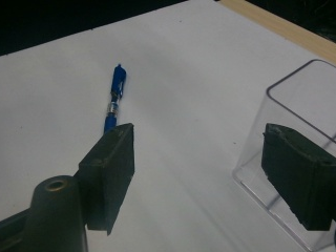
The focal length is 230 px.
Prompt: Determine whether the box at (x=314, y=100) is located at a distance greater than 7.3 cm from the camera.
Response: yes

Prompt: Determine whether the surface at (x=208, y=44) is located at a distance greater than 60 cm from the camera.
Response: no

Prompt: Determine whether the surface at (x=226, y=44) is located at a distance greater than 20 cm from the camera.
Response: yes

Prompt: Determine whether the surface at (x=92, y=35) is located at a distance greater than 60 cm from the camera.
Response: no

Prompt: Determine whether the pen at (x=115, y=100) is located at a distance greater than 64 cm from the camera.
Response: no

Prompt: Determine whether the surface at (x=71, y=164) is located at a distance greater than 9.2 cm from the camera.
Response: yes

